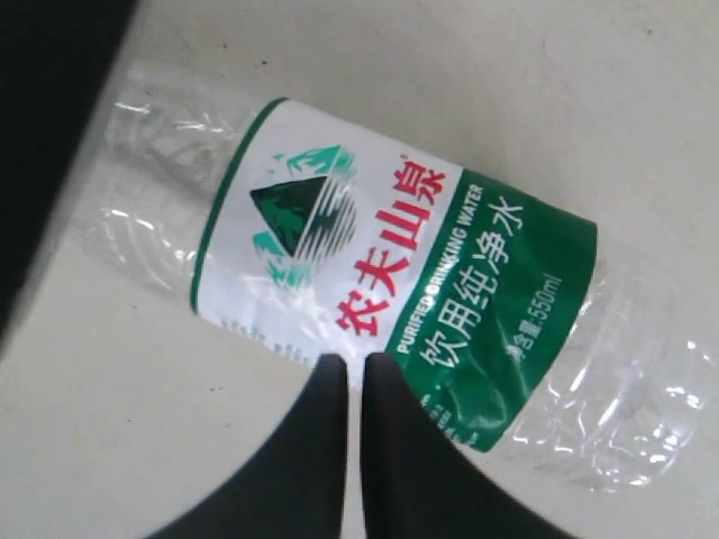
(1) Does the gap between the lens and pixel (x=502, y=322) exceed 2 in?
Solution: Yes
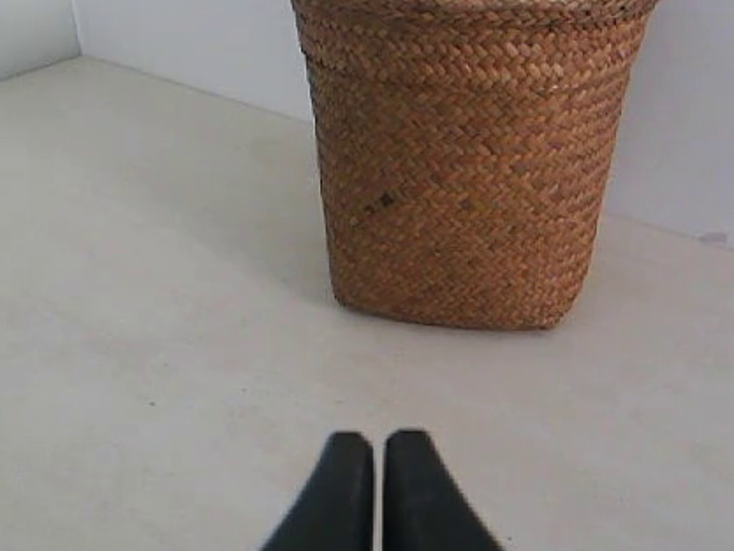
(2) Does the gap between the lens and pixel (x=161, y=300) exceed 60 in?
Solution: No
